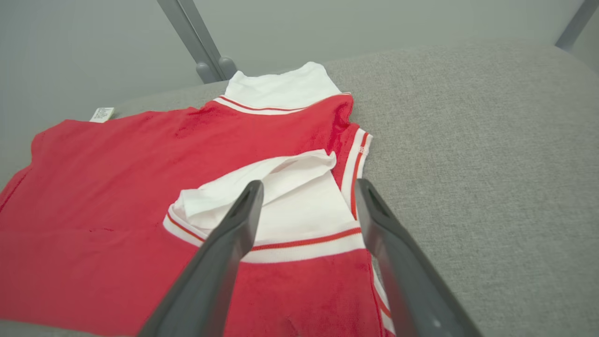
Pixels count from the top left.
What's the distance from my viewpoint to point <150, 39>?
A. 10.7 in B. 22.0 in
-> B. 22.0 in
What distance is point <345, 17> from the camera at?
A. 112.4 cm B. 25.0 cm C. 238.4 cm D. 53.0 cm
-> D. 53.0 cm
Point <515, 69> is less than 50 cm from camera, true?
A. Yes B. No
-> A. Yes
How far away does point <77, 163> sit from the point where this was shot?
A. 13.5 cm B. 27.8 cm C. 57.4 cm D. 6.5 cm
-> B. 27.8 cm
